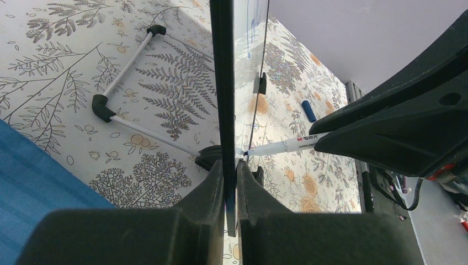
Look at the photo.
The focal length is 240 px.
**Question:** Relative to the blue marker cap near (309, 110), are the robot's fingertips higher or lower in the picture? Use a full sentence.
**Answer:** The robot's fingertips are lower in the picture.

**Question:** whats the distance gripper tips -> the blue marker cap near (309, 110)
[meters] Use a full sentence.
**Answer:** The distance from the fingertips to the blue marker cap near (309, 110) is 0.322 meters.

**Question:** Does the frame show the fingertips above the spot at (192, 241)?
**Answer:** Yes.

